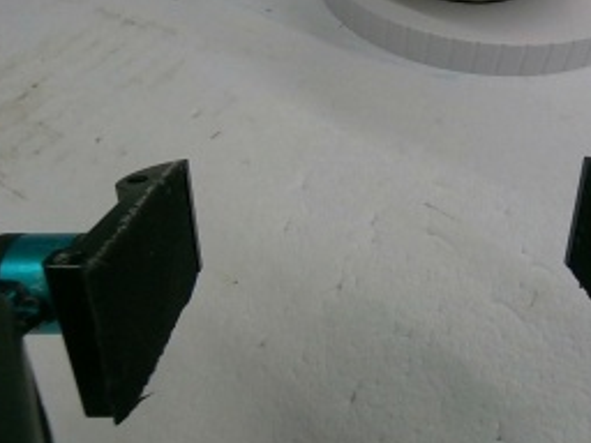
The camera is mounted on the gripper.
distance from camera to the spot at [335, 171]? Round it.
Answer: 18 cm
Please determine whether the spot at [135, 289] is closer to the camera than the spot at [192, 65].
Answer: yes
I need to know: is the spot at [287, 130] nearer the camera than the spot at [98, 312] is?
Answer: no
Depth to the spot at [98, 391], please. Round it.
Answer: 8 cm
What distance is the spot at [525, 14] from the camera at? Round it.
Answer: 21 cm
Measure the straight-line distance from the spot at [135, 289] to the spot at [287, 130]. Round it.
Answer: 12 cm
